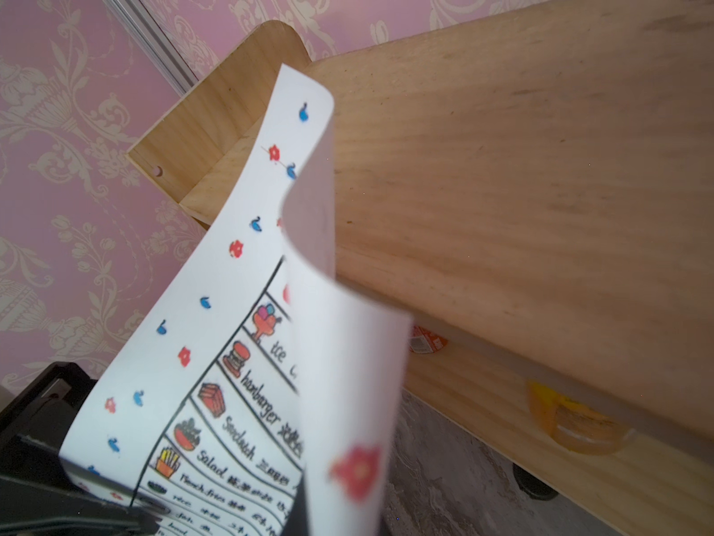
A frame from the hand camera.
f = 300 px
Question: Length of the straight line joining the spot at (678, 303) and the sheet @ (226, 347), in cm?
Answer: ~13.6 cm

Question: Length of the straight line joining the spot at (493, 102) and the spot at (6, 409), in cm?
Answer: ~29.6 cm

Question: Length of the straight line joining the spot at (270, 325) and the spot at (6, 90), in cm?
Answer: ~63.4 cm

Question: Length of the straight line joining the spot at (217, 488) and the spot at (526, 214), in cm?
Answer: ~14.8 cm

